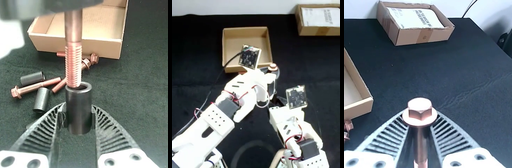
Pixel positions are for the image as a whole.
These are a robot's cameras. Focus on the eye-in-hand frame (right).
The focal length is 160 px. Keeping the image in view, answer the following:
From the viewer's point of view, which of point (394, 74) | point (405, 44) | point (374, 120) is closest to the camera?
point (374, 120)

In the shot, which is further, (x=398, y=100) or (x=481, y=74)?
(x=481, y=74)

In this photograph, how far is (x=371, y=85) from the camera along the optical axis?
12.39 inches

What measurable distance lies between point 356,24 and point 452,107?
0.311 metres

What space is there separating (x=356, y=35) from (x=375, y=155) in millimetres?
369

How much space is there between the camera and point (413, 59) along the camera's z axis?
1.302 feet

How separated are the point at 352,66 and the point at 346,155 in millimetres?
240

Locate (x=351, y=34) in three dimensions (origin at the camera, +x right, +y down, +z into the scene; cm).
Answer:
(-17.7, -11.5, 38.2)

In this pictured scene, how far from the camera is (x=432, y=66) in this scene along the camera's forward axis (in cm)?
40.4

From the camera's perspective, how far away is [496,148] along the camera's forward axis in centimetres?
32.1

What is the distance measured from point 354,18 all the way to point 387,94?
0.793ft

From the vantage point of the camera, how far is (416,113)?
10.5 centimetres

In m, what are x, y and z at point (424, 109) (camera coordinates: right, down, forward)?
(-0.002, 0.017, 0.105)

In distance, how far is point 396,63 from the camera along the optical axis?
371 millimetres

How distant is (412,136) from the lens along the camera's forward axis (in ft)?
0.356

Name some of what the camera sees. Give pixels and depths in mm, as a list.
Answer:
- bolt (419, 111): 104 mm

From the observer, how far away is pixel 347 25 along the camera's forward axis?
0.397 m
